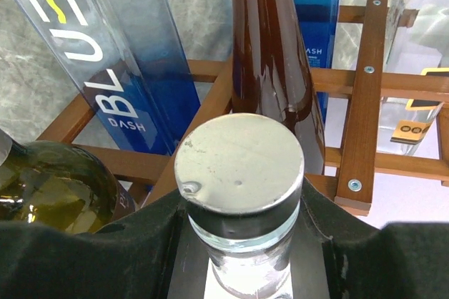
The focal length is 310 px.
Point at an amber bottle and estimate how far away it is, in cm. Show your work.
Pixel: (271, 56)
Opposite edges: (233, 77), (307, 61)
Size in the image = √((307 - 233)² + (77 - 61)²) = 76 px
Physical size ≈ 4.8 cm
Depth = focal length · physical size / size in the image = 310 · 4.8 / 76 = 19.6 cm
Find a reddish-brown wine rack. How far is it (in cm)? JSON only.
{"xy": [364, 91], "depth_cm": 22.3}
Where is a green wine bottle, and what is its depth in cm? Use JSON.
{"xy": [31, 188], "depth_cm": 14.0}
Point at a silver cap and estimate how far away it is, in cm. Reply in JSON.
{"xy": [239, 159], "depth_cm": 8.2}
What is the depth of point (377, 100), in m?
0.217
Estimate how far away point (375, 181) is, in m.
0.470
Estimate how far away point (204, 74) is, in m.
0.262
